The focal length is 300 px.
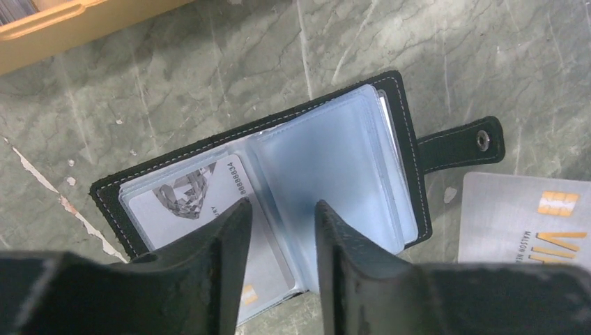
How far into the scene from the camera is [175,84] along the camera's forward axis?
135 mm

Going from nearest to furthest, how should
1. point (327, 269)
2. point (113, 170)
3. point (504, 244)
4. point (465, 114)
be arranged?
point (327, 269) < point (504, 244) < point (113, 170) < point (465, 114)

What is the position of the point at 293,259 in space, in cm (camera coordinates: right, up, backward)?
(-0.1, -4.8, -16.2)

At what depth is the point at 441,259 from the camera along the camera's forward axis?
0.196m

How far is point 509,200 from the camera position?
0.333ft

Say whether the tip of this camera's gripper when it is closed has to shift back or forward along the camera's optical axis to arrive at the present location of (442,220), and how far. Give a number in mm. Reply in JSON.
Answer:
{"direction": "forward", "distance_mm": 38}

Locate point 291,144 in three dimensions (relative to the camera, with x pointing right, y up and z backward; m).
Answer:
(-0.001, 0.012, -0.142)

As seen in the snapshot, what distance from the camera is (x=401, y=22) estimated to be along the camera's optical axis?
0.148 m

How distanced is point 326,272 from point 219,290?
33mm

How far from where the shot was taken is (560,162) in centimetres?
19.4

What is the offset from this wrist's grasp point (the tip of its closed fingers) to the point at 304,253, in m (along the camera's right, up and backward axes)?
(0.011, -0.028, -0.012)

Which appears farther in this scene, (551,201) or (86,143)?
(86,143)

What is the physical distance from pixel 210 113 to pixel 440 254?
16.6 centimetres

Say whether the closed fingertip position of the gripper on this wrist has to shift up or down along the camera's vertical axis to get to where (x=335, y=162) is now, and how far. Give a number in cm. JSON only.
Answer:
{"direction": "up", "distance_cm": 2.1}

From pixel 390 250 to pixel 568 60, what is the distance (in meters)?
0.152

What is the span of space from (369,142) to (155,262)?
0.114m

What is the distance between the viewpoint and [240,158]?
145 millimetres

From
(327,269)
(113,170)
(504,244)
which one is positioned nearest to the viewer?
(327,269)

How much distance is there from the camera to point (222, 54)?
136 mm

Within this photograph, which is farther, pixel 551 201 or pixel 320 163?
pixel 320 163

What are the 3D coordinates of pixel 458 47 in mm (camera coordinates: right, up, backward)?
(87, 64, -158)

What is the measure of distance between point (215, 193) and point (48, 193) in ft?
0.248

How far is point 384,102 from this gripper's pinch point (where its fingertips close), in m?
0.073

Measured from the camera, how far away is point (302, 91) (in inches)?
5.82

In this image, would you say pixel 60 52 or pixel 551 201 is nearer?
pixel 551 201

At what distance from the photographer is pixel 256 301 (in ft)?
0.546

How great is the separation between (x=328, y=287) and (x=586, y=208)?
83mm
